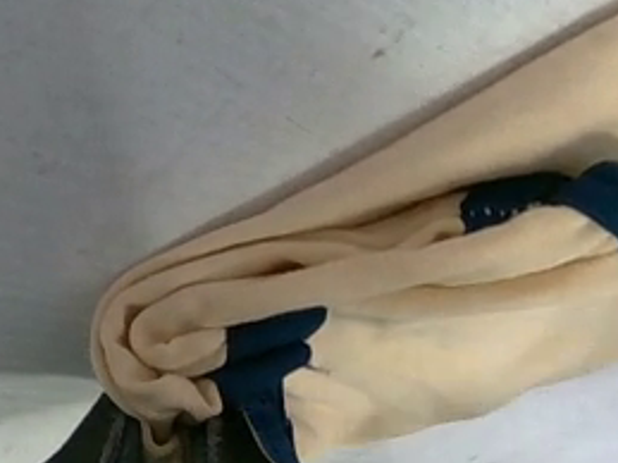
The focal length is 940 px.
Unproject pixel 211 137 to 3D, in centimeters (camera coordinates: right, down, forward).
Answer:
(-1.2, -1.1, 10.9)

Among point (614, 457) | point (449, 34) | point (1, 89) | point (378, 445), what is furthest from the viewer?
point (614, 457)

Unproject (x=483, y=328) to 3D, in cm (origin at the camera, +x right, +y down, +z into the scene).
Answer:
(3.0, 1.7, 16.6)

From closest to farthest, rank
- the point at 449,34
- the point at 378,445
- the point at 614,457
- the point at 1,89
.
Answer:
the point at 1,89 < the point at 449,34 < the point at 378,445 < the point at 614,457

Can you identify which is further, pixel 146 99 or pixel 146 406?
pixel 146 406

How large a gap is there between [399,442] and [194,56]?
0.163 m

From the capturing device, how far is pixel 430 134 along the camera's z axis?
0.404 feet

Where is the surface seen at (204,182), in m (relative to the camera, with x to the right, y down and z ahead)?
(-0.013, -0.006, 0.116)

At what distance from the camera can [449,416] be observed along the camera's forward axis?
190mm

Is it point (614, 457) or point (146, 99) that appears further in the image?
point (614, 457)

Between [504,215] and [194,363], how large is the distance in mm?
47

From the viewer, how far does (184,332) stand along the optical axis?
0.130 metres

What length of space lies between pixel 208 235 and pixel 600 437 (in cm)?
23.9

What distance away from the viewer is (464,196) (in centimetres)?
13.0

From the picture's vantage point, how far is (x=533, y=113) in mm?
123

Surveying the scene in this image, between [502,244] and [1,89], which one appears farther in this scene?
[502,244]

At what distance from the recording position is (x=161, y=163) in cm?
11.0

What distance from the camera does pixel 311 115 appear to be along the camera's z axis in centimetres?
11.4

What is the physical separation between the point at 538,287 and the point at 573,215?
0.019 m

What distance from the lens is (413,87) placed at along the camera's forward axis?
11.8 centimetres

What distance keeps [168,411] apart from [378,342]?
46 millimetres

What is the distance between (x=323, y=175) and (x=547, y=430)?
0.189 m

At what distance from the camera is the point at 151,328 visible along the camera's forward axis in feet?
0.416
